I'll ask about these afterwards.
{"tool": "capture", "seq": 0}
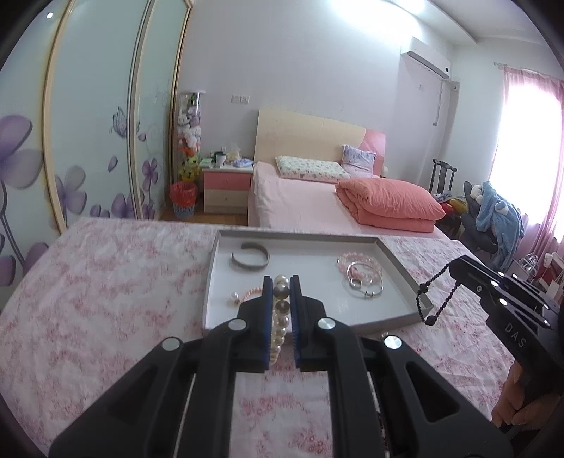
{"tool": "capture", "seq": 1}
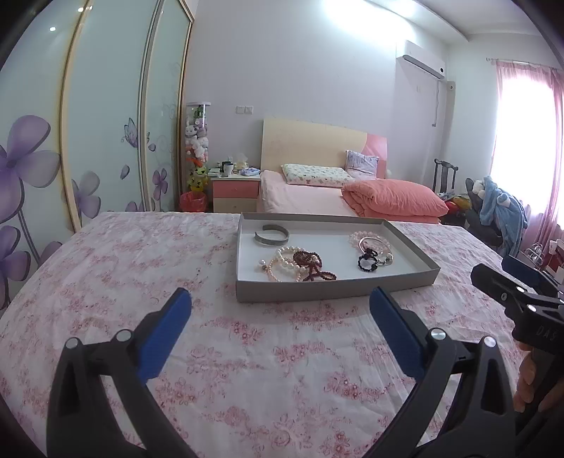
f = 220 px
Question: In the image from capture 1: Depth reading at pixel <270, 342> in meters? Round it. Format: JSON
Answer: {"value_m": 0.2}

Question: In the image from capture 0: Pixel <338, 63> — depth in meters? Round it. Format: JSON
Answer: {"value_m": 1.8}

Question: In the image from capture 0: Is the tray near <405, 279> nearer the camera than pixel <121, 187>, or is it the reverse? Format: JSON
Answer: {"value": "tray near <405, 279>"}

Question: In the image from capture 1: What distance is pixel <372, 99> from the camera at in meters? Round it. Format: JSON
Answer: {"value_m": 2.1}

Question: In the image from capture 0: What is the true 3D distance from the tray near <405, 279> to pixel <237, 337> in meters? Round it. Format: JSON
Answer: {"value_m": 0.4}

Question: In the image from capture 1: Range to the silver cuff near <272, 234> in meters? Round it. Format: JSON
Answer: {"value_m": 0.4}

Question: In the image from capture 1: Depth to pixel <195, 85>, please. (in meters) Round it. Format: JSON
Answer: {"value_m": 1.8}

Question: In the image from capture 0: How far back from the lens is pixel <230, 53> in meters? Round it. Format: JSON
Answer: {"value_m": 1.6}

